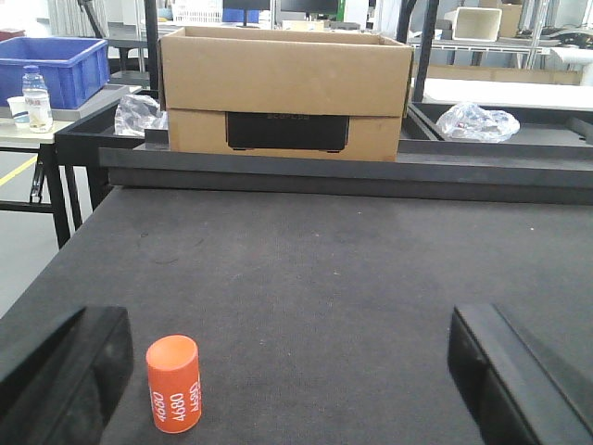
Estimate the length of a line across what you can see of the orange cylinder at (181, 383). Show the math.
True span ≈ 4.5 cm
Edge pixels: (148, 386), (200, 382)
Span in pixels = √((200 − 148)² + (386 − 382)²) = 52 px
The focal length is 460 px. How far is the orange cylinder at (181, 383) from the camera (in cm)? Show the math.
Depth = focal length × true span / span in pixels = 460 × 4.5 / 52 = 39.8 cm
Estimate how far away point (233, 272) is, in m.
0.676
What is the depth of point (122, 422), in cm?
44.1
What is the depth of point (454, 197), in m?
0.936
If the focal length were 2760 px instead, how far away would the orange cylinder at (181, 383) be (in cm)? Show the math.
Depth = focal length × true span / span in pixels = 2760 × 4.5 / 52 = 238.8 cm
